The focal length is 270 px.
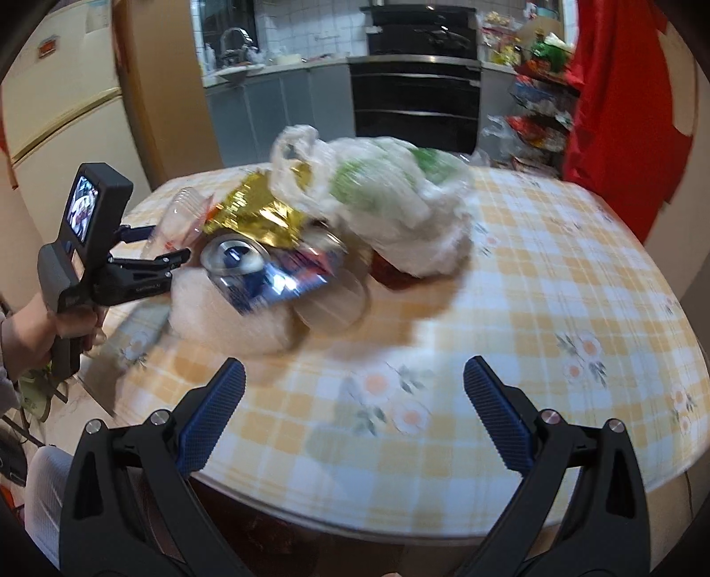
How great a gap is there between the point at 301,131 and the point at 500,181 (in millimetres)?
378

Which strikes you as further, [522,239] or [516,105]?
[516,105]

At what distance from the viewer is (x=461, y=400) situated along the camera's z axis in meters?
0.178

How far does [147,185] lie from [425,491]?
115.7 cm

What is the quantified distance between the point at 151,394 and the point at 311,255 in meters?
0.206

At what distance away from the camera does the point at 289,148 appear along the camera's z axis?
0.242m

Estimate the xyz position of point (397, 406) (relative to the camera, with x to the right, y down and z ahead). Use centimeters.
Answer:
(3.0, 8.7, 18.1)

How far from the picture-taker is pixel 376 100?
5.262ft

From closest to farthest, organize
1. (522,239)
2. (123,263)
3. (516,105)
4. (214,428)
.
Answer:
1. (214,428)
2. (123,263)
3. (522,239)
4. (516,105)

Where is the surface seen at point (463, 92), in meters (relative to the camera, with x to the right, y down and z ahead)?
(0.708, -1.253, 1.356)

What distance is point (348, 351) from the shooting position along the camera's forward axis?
0.218 metres

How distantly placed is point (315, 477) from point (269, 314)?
0.405 ft

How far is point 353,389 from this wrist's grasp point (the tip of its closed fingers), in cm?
7.7

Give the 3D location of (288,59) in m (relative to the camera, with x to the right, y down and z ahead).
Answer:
(-0.510, -1.704, 1.502)

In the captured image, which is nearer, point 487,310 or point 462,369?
point 462,369

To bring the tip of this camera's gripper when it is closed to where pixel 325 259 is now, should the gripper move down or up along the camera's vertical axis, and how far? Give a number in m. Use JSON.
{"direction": "up", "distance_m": 0.057}

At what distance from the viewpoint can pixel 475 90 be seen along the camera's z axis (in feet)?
4.300

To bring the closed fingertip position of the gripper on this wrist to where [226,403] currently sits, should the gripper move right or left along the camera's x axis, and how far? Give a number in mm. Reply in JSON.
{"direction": "left", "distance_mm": 50}

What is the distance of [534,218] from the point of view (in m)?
0.342

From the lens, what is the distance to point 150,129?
25.42 inches

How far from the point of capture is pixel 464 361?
20.1 cm

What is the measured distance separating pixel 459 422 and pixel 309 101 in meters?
2.149

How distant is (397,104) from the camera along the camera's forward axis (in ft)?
5.198

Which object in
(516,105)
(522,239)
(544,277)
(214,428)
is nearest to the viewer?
(214,428)

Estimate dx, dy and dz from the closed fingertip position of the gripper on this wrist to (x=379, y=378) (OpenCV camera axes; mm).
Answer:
(17, 35, 69)

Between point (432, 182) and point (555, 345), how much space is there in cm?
18.9
